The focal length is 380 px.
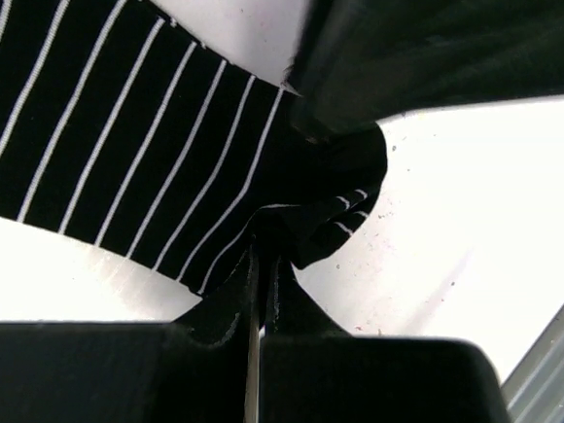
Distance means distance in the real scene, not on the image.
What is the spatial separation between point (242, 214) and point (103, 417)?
0.118 meters

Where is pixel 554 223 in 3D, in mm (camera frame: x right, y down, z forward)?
(156, 7, 215)

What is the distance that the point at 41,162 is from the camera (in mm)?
120

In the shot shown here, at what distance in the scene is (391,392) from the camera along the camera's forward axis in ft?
0.097

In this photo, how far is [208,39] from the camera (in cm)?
12.9

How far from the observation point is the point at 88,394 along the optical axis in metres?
0.030

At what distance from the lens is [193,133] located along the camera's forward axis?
0.133 m

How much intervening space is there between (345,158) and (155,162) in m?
0.071

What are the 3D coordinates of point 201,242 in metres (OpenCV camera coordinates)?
(-0.030, 0.012, 0.144)

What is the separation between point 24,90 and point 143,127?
0.035 metres

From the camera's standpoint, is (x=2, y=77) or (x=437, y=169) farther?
(x=437, y=169)

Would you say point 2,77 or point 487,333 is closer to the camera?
point 2,77

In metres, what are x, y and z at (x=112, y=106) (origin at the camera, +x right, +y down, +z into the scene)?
(-0.055, -0.034, 0.123)

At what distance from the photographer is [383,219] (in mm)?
173

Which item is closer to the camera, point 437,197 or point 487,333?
point 437,197

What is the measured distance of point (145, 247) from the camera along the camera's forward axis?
0.138m

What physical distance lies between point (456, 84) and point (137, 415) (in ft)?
0.288

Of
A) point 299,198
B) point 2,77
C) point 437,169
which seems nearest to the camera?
point 2,77

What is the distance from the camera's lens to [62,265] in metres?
0.130

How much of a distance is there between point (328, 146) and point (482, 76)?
69 millimetres

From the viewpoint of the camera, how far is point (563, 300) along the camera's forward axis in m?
0.237

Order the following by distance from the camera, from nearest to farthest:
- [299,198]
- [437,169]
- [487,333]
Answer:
[299,198] → [437,169] → [487,333]
